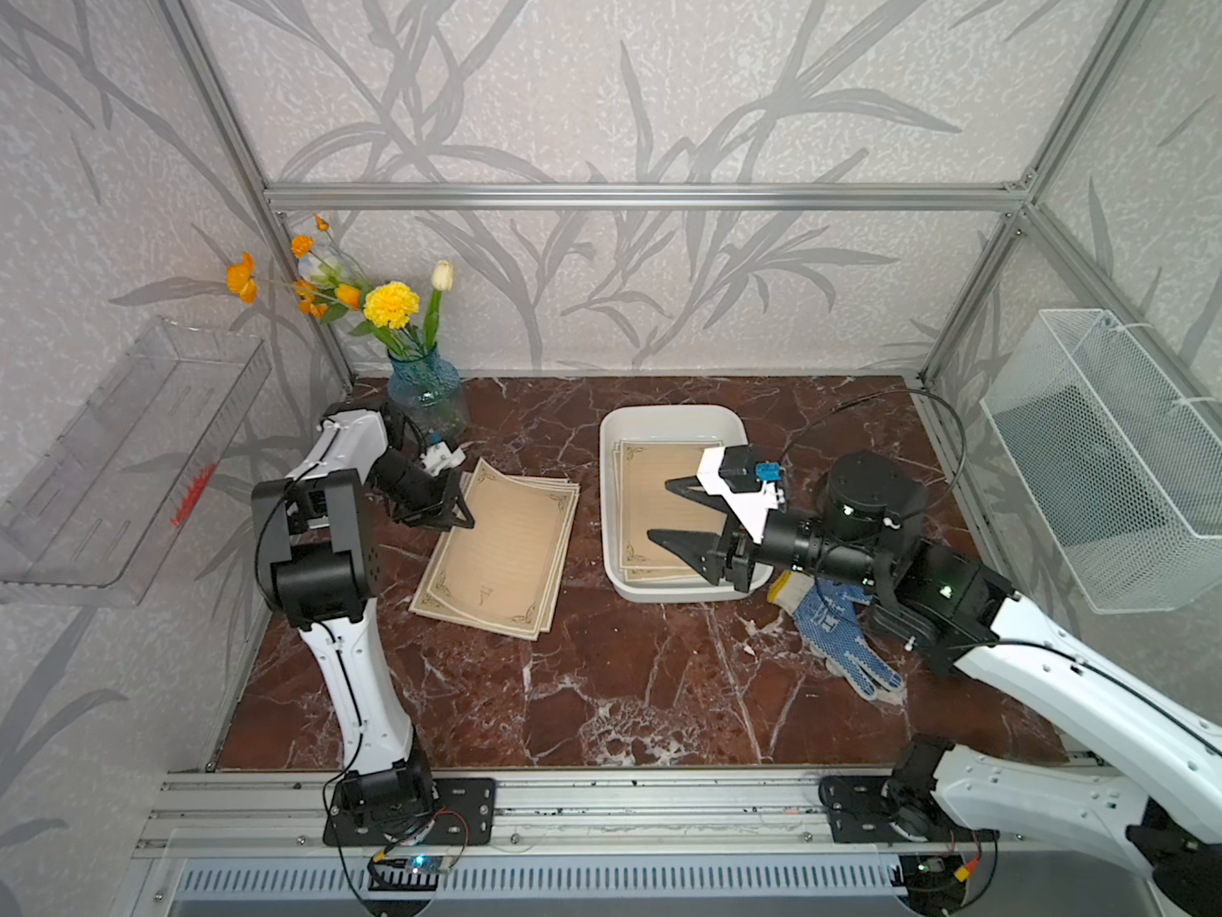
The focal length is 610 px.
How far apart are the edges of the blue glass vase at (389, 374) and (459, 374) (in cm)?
11.3
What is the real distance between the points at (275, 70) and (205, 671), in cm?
83.4
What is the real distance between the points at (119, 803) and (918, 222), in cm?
137.2
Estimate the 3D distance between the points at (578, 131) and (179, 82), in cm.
52.6
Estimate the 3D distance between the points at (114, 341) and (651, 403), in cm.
81.1
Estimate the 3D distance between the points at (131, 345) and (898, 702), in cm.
108.0
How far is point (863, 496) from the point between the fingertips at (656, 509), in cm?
20.3
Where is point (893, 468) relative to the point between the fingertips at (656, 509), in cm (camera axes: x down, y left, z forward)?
-4.8, -17.8, -12.0
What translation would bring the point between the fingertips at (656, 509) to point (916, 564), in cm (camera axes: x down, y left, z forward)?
3.4, -21.0, -9.0
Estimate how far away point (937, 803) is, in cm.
62.8
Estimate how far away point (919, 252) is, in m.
1.072
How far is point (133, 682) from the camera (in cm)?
73.3
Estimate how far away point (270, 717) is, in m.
0.847
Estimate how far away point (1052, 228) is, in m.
0.922
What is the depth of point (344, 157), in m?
0.935
